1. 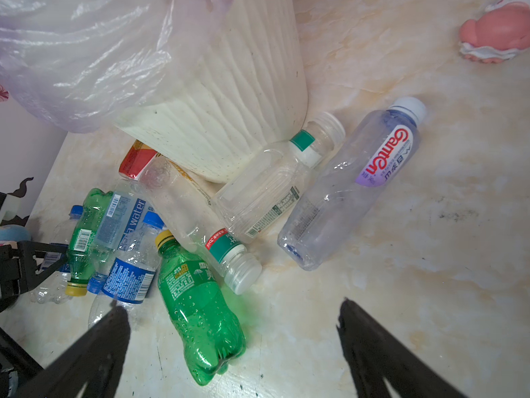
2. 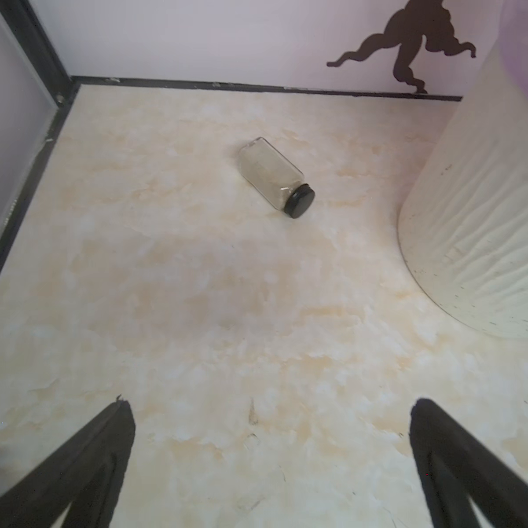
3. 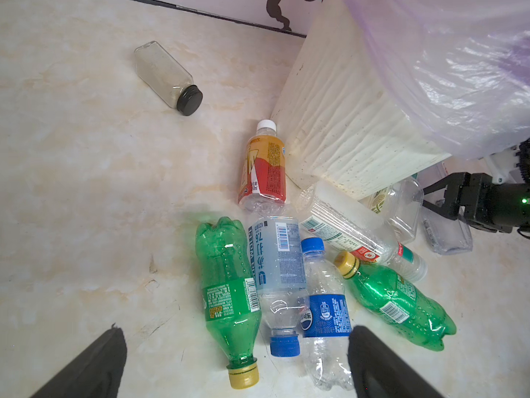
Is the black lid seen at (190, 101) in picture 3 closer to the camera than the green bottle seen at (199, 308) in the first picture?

No

